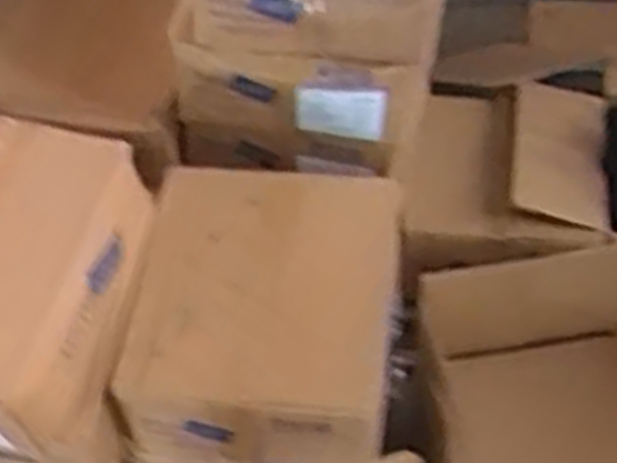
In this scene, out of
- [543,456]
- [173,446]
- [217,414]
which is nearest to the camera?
[217,414]

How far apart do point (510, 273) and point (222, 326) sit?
0.430m

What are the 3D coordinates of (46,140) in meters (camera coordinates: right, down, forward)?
(-0.275, -0.094, 1.125)

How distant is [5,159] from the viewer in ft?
3.712

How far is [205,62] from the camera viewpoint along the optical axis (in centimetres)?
130.1

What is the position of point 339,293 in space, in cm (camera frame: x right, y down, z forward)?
(3.2, 6.8, 115.9)

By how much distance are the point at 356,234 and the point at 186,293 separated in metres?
0.200

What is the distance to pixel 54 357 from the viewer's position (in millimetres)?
1065

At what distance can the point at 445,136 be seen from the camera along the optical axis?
174.6 centimetres

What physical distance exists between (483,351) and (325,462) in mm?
398

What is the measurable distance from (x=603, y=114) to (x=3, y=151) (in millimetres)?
973

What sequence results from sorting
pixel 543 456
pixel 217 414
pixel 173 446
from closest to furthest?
pixel 217 414 → pixel 173 446 → pixel 543 456

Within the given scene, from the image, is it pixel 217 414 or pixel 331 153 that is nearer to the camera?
pixel 217 414

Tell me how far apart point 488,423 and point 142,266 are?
537 mm

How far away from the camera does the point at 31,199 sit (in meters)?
1.105

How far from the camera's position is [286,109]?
4.266ft

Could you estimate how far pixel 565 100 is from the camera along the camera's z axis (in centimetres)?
175.6

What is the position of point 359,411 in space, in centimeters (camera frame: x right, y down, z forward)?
(5.1, 18.3, 107.6)

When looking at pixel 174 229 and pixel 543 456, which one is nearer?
pixel 174 229

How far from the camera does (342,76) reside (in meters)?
1.261

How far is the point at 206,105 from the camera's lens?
1.357 m

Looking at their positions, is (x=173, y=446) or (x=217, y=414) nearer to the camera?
(x=217, y=414)

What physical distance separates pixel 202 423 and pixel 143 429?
0.089 m
